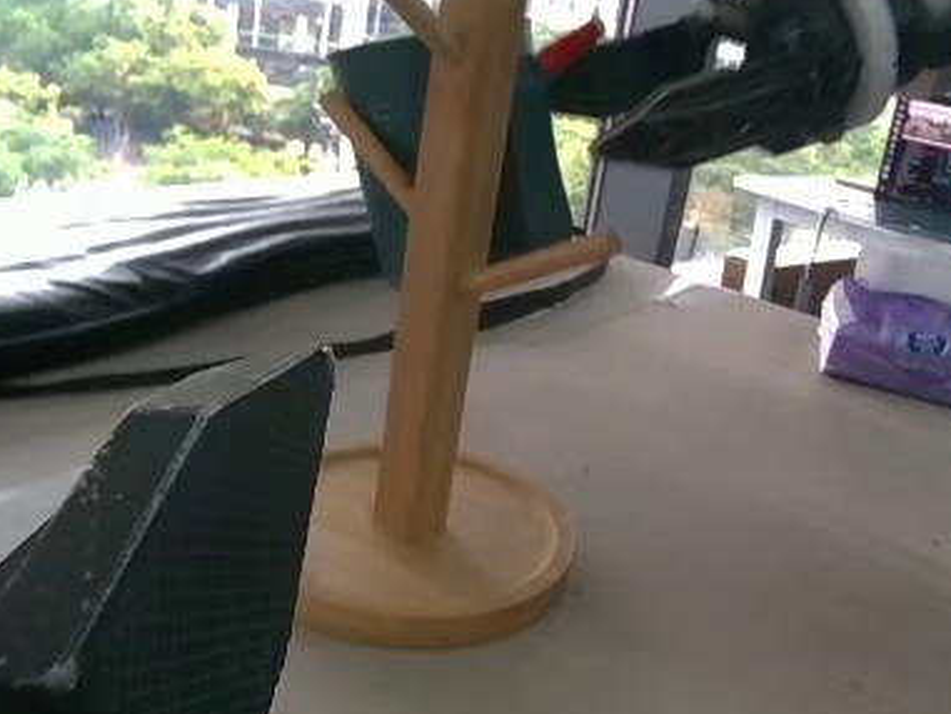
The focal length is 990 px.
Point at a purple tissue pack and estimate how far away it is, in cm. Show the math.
Location: (919, 348)
Endpoints: (908, 394), (933, 300)
Span in the image = sqrt((933 - 908)^2 + (394 - 300)^2) = 97 px
Physical span: about 6.6 cm
Distance from the camera = focal length * physical span / span in the image = 990 * 6.6 / 97 = 67.4 cm
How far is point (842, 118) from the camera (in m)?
0.367
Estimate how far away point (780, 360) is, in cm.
68.0
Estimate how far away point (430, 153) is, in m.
0.301
